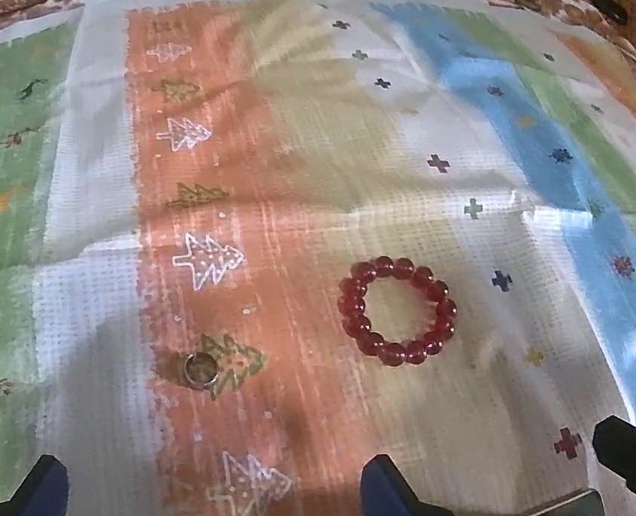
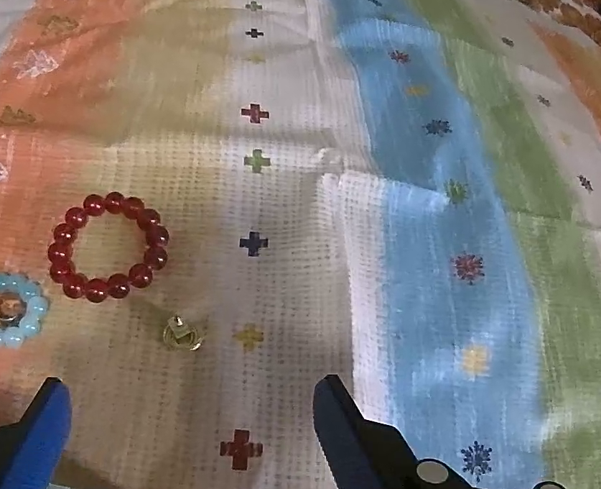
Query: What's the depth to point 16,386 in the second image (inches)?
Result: 7.2
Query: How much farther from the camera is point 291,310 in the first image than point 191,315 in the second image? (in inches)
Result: 1.7
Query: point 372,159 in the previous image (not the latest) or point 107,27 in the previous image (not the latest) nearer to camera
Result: point 372,159 in the previous image (not the latest)
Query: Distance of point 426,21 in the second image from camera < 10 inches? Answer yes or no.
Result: No.
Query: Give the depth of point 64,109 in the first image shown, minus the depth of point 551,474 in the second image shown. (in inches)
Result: 5.4
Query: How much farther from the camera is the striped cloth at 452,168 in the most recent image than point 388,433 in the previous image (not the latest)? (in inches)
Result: 3.0
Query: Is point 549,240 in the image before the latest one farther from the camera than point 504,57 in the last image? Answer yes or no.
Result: No.
